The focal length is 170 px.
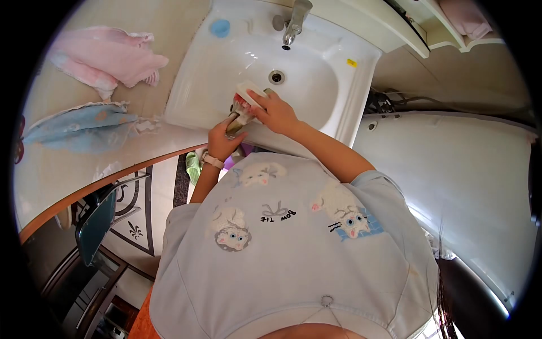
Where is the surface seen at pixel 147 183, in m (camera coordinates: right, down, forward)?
(-1.236, 0.028, 1.277)

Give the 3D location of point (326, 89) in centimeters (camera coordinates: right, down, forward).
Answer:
(16.1, -31.0, 51.3)

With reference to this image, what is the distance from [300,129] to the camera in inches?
13.64

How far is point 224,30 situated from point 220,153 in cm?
42.0

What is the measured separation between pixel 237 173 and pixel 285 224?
7.63 inches

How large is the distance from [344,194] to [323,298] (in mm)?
139

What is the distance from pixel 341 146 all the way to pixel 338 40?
1.382 ft

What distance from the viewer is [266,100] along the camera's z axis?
35.9 cm

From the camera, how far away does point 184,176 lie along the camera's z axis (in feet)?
4.18

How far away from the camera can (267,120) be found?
34.9 cm

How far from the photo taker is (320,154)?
0.34 m

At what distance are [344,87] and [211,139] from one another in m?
0.45

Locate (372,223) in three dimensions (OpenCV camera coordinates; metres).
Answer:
(0.120, 0.054, 0.194)

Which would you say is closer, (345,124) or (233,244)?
(233,244)

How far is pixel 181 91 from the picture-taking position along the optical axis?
434mm

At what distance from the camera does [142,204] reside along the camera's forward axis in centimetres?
134.0

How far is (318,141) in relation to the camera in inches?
13.45

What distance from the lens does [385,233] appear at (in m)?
0.17

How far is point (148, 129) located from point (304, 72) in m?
0.53
